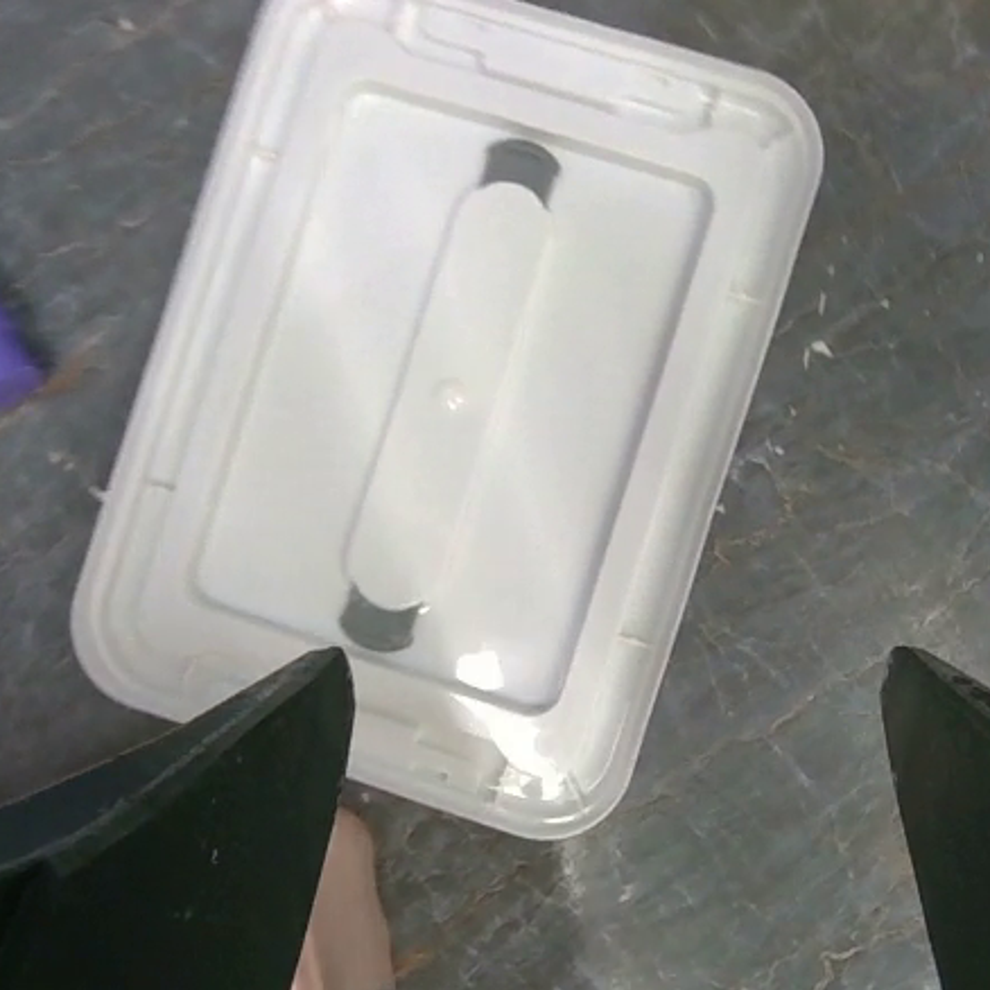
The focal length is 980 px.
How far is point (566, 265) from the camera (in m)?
0.374
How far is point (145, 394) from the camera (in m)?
0.369
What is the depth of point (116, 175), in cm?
38.2
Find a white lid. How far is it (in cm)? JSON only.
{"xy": [509, 193], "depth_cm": 37.4}
